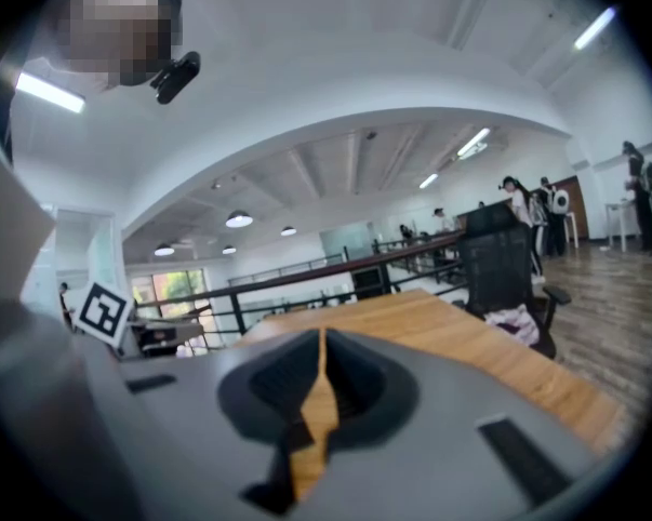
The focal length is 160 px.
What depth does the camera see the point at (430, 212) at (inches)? 219.1
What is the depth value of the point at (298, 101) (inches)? 42.8
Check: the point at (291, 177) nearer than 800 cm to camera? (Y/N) Y
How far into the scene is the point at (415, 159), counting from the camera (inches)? 163.9
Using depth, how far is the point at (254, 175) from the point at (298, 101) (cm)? 345.8
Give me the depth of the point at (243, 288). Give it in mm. 1274
